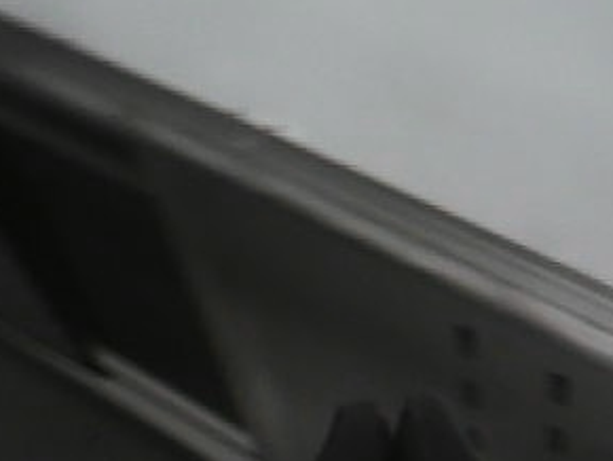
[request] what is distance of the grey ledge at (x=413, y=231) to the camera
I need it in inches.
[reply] 10.7 inches
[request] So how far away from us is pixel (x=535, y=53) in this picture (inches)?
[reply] 10.4 inches
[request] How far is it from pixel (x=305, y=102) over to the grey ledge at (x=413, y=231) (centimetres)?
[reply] 5.2 centimetres
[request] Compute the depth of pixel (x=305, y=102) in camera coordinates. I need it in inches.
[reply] 11.6 inches
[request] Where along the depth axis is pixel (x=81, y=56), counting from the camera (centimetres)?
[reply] 33.1 centimetres
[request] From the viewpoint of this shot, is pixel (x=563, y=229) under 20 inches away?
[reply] yes
